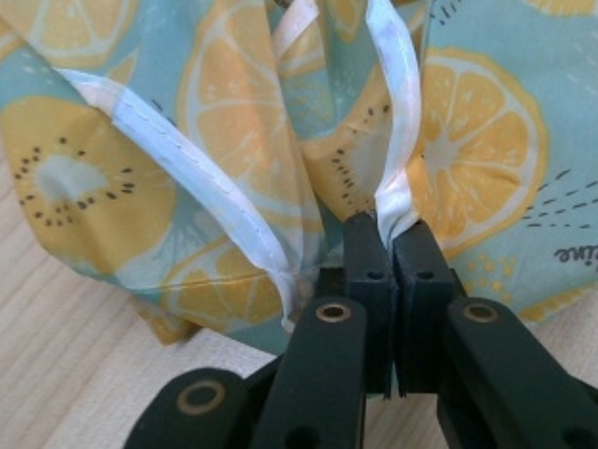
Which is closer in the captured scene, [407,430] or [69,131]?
[69,131]

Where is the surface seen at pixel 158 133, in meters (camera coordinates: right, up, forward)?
(-0.026, 0.017, 0.081)

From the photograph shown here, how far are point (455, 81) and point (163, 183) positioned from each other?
6.8cm

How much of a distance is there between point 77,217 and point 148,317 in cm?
3.7

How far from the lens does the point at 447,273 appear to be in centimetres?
7.3

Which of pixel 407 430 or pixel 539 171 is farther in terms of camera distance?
pixel 407 430

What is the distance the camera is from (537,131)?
8.6 centimetres

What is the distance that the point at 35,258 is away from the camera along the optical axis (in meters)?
0.138

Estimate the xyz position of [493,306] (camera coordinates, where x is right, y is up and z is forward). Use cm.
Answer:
(3.3, -1.4, 6.8)

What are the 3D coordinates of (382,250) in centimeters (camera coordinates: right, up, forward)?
(1.7, -0.5, 8.5)

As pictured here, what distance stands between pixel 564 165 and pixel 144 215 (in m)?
0.091

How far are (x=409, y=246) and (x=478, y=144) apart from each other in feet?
0.095

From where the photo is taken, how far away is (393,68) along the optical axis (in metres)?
0.086

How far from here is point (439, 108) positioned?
9.1cm

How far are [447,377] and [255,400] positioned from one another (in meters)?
0.034

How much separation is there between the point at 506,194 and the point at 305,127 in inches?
2.12

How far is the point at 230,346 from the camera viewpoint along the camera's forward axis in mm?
111

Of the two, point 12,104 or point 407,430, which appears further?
point 407,430

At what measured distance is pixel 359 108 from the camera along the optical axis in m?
0.101

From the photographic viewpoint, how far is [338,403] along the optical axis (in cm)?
5.1

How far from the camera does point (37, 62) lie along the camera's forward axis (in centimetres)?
8.4
